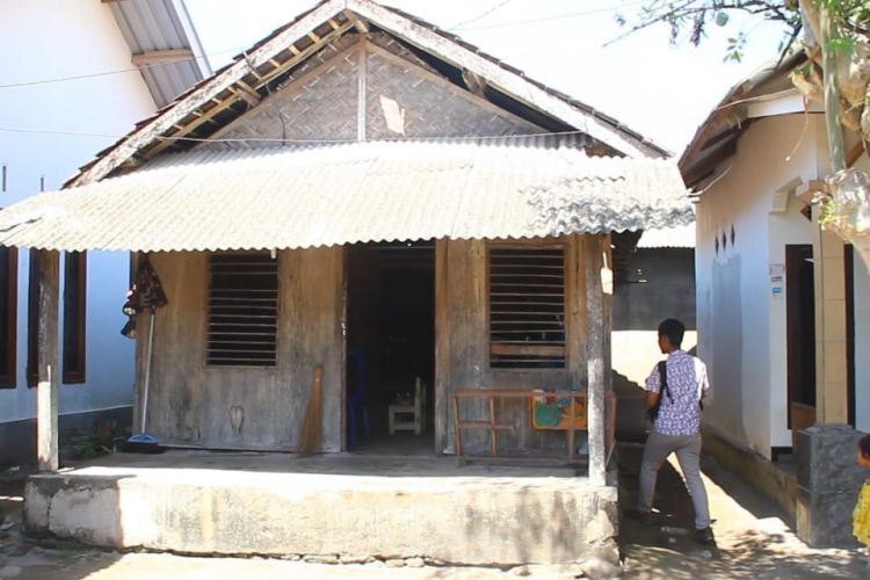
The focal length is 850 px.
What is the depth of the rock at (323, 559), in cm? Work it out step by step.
Endpoints: (302, 559), (338, 559)
Real size ≈ 30.5 cm
Size in pixels = 338 - 302 = 36 px
Depth = focal length · real size / size in pixels = 850 · 30.5 / 36 = 720.1 cm
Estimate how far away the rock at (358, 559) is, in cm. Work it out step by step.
Endpoints: (338, 559), (374, 560)
Real size ≈ 30.1 cm
Size in pixels = √((374 - 338)² + (560 - 559)²) = 36 px
Depth = focal length · real size / size in pixels = 850 · 30.1 / 36 = 710.7 cm
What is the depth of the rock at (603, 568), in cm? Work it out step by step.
Endpoints: (581, 569), (621, 569)
Real size ≈ 30.9 cm
Size in pixels = 621 - 581 = 40 px
Depth = focal length · real size / size in pixels = 850 · 30.9 / 40 = 656.6 cm
